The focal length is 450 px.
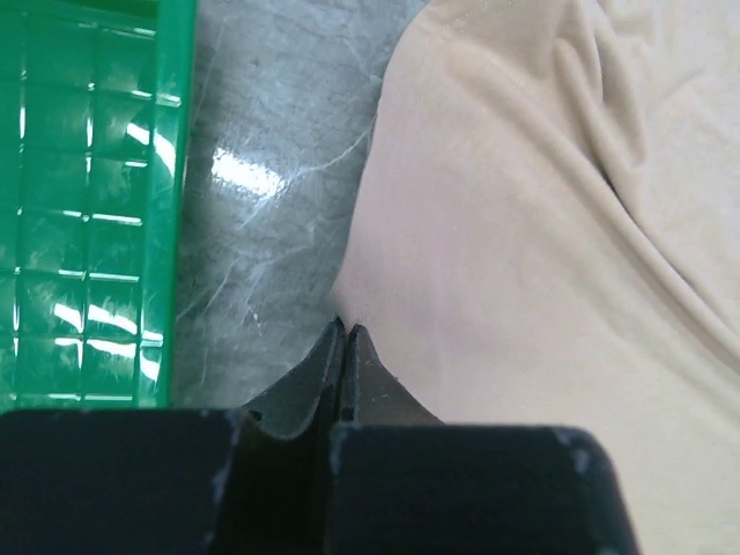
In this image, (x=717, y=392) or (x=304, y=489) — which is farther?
(x=717, y=392)

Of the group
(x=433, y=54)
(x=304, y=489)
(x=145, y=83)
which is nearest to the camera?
(x=304, y=489)

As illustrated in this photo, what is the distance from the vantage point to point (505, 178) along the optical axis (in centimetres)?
23.7

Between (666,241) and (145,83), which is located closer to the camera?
(145,83)

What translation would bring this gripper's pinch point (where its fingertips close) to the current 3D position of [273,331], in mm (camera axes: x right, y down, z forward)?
(-42, 8, 81)

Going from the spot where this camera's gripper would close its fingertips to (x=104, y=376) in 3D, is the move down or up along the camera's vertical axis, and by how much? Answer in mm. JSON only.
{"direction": "down", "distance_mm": 27}

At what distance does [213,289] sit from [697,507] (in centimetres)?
34.2

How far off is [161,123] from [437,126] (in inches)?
5.26

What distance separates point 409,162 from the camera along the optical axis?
0.756 feet

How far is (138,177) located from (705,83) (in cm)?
32.3

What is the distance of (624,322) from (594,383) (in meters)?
0.041

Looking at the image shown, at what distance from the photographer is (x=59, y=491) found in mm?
30

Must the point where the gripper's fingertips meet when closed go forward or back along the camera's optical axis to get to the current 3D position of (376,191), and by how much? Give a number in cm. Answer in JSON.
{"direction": "forward", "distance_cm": 8.1}

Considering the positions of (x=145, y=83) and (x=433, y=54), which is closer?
(x=145, y=83)

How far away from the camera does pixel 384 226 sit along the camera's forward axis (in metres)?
0.232

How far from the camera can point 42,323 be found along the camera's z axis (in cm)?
20.0

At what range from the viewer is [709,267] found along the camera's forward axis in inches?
11.03

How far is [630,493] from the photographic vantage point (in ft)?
0.947

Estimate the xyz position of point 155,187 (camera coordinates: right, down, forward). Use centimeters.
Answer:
(-7.2, -3.1, 15.1)

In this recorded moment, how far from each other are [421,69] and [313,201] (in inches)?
3.33

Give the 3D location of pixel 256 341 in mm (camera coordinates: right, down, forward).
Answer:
(-57, 31, 229)

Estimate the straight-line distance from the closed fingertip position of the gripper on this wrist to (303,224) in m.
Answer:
0.094

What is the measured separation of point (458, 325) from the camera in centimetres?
24.6

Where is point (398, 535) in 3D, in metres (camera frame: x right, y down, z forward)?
(0.002, 0.016, 0.029)

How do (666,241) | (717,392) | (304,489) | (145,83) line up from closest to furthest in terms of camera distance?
(304,489) → (145,83) → (666,241) → (717,392)

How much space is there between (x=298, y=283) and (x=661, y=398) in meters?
0.239

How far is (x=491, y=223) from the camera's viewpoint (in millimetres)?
241
